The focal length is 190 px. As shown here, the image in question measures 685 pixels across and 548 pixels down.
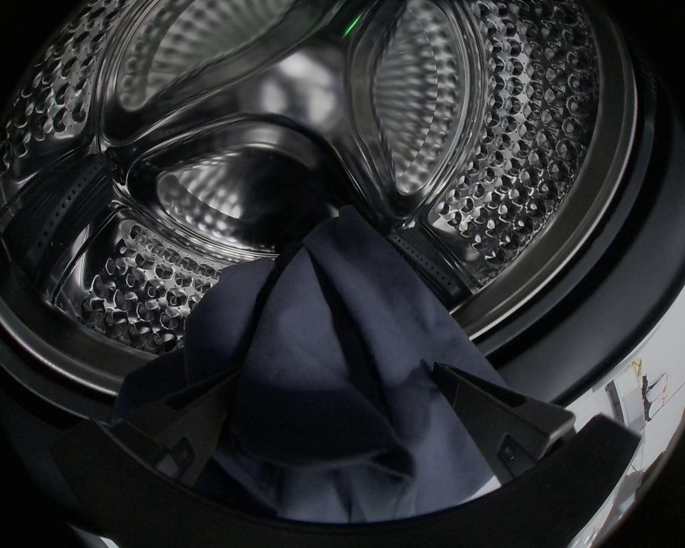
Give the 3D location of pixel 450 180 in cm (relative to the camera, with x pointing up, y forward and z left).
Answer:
(15.0, 25.4, -17.5)

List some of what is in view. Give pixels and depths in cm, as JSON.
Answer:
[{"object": "drum", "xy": [215, 142], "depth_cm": 15.0}]

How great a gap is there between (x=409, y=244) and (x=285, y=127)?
211 mm

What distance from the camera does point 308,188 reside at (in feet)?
0.733

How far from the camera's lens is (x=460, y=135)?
0.212 m

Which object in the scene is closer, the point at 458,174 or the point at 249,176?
the point at 249,176

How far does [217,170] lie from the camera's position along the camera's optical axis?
0.576 ft

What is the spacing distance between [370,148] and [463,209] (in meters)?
0.165

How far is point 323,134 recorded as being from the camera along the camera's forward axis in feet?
0.563

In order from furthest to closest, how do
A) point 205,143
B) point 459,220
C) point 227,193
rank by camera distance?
point 459,220 > point 227,193 > point 205,143

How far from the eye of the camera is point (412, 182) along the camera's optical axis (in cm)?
27.1

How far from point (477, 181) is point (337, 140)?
210mm

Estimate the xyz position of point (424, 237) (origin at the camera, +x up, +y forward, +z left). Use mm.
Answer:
(60, 286, -135)

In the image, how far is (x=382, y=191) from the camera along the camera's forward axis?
0.254 meters

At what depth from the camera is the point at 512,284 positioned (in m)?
0.106

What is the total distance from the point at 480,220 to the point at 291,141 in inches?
10.41

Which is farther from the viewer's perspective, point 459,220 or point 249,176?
point 459,220

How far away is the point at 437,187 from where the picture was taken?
0.271m
